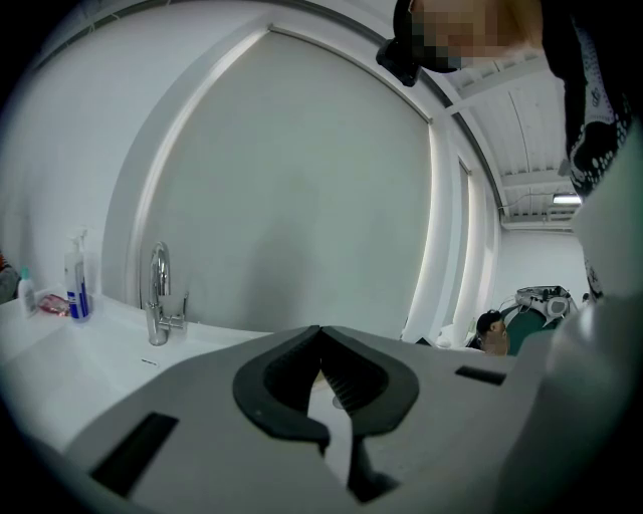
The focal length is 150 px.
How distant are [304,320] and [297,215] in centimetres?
46.6

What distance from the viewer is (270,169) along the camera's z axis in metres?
0.547

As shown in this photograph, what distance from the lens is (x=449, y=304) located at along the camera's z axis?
1272 mm

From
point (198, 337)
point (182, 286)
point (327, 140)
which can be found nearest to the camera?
point (198, 337)

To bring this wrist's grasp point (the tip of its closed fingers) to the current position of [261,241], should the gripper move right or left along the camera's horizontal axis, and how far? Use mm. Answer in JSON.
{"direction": "left", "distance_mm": 236}

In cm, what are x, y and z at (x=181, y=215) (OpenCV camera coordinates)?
(-51.2, -14.8, 43.1)

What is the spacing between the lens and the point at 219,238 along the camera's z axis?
1.631 feet

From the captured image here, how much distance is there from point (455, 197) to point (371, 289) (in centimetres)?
96.9

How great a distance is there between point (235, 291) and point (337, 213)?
0.543 meters

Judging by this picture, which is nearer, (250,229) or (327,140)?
(250,229)

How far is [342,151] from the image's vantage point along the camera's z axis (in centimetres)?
66.4

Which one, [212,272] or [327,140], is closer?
[212,272]

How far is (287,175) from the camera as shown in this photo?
57.6 cm

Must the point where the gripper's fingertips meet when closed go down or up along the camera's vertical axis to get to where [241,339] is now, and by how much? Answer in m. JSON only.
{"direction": "down", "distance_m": 0.177}

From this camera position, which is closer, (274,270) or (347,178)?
(274,270)

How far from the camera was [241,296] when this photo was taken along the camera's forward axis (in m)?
0.543

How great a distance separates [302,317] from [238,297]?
289 mm

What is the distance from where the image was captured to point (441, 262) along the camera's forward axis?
0.883 meters

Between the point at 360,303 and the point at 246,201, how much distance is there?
72.2 cm

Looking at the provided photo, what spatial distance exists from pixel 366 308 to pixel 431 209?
90.7 centimetres

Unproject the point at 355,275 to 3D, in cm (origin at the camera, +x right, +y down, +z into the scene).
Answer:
(17.1, 10.0, 74.5)

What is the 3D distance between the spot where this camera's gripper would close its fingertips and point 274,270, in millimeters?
516

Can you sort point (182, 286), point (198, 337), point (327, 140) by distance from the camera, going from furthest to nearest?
point (327, 140), point (182, 286), point (198, 337)

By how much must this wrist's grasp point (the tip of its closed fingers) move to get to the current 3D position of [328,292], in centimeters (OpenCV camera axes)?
(2.5, 11.9, 58.2)

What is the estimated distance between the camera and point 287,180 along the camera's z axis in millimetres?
578

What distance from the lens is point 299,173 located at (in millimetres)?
595

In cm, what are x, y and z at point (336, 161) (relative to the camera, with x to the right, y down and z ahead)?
(7.2, -45.3, 65.5)
